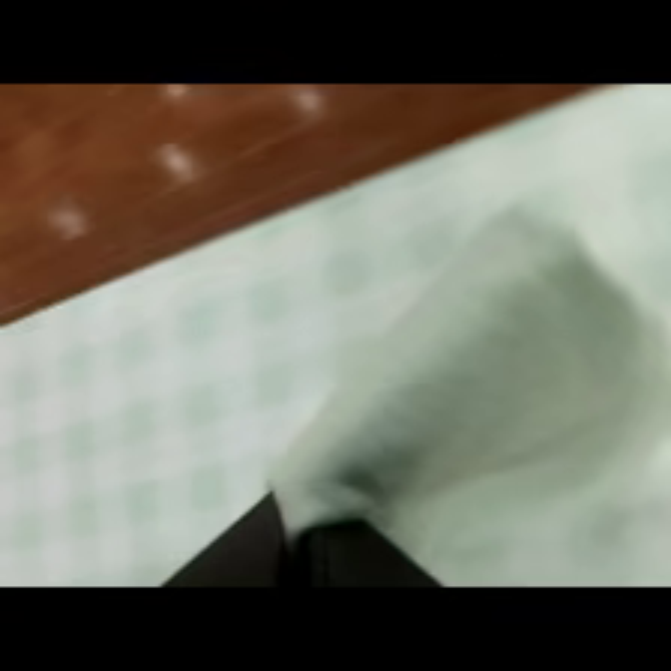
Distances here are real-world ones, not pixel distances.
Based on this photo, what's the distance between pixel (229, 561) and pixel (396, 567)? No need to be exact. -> 0.03 m.
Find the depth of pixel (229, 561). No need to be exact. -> 0.14 m.
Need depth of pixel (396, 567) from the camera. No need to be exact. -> 0.14 m.
